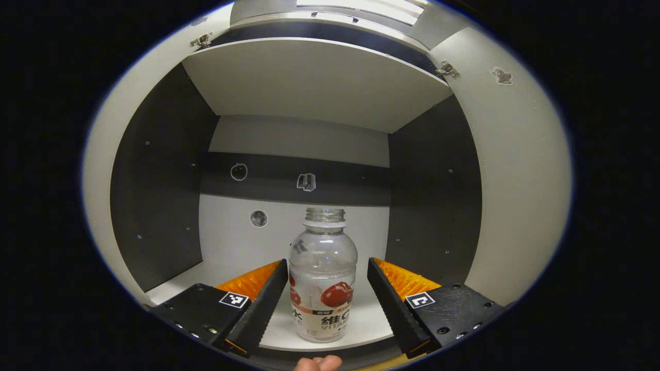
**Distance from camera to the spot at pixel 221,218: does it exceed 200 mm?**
Yes

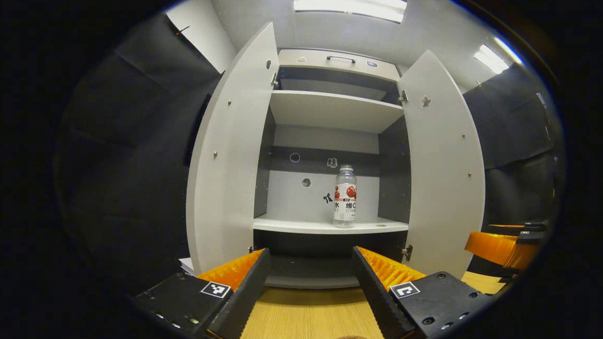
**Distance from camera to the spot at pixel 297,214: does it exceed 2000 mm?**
No

